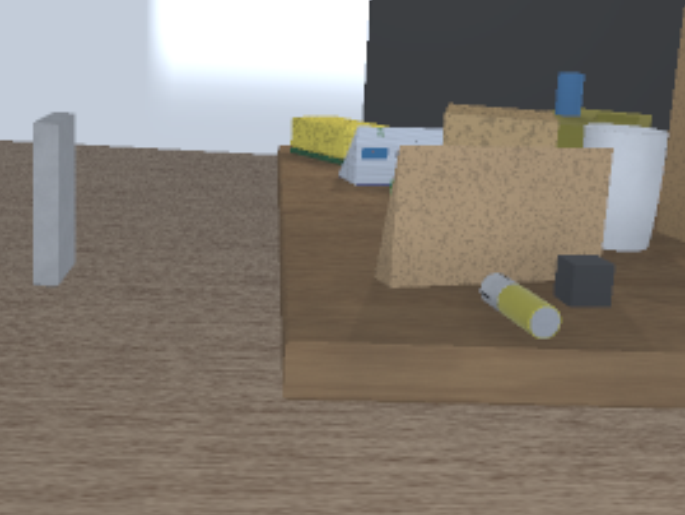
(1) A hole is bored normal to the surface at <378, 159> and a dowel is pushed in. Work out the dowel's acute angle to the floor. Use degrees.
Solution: 0
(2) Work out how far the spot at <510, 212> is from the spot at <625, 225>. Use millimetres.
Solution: 150
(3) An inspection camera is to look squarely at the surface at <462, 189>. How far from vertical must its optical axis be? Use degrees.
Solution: 90
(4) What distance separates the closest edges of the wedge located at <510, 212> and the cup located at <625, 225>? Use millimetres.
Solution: 74
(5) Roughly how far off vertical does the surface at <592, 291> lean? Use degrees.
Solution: 0
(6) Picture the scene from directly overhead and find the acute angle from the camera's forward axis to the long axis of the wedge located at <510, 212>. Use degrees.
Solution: 69
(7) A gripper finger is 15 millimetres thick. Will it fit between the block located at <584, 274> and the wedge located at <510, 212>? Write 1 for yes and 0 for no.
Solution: 1
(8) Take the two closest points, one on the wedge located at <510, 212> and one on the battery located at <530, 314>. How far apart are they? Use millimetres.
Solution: 40
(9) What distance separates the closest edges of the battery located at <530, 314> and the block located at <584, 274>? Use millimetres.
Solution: 34
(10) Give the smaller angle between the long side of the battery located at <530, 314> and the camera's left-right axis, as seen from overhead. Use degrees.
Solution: 75
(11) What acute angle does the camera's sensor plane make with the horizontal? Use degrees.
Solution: 77
